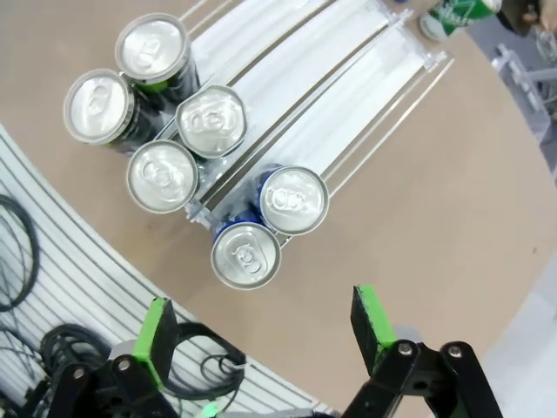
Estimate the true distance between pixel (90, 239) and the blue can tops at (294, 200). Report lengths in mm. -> 412
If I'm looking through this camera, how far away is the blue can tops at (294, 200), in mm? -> 229
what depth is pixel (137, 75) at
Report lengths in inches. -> 7.5
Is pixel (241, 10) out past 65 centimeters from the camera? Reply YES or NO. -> NO.
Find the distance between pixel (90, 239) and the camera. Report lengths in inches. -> 18.5
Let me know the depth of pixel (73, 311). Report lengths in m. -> 0.480
